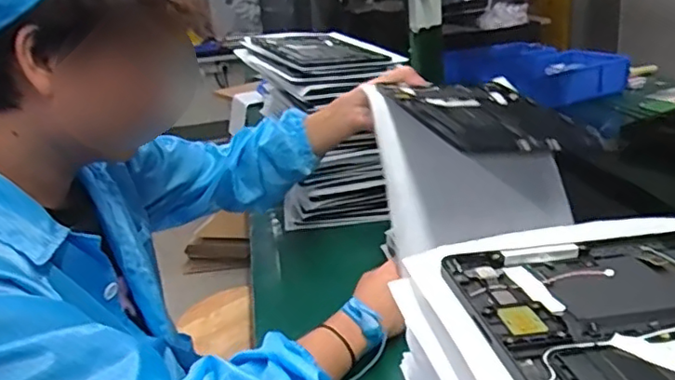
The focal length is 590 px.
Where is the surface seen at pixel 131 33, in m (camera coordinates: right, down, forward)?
(-0.186, -0.141, 0.534)

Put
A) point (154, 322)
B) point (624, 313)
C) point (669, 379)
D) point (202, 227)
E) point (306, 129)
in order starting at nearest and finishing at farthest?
point (669, 379) → point (624, 313) → point (154, 322) → point (306, 129) → point (202, 227)

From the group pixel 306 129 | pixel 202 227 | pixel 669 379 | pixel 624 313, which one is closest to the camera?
pixel 669 379

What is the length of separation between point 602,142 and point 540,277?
0.33 meters

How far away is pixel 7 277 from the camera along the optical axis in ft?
1.53

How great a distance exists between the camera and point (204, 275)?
252.2cm

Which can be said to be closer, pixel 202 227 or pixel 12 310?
pixel 12 310

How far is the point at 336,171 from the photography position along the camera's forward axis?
0.97 metres

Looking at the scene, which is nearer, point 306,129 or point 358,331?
point 358,331

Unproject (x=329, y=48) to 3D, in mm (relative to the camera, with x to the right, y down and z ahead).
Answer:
(-15, -265, 1114)

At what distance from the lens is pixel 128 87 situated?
0.58 meters

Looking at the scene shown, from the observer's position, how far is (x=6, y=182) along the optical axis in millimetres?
545

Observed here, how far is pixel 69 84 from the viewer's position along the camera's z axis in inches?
20.63

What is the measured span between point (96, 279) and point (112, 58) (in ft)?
0.78

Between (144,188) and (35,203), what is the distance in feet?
0.74

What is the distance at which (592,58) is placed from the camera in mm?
1783

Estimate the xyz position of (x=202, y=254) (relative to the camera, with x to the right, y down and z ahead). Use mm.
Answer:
(-555, 265, 2429)

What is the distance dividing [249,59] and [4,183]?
0.61 m

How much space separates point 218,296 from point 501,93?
89.5cm

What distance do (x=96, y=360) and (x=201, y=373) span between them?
0.318 feet

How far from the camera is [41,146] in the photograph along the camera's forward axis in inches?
21.86

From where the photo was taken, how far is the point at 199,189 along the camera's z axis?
2.720ft

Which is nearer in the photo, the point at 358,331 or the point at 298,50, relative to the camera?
the point at 358,331
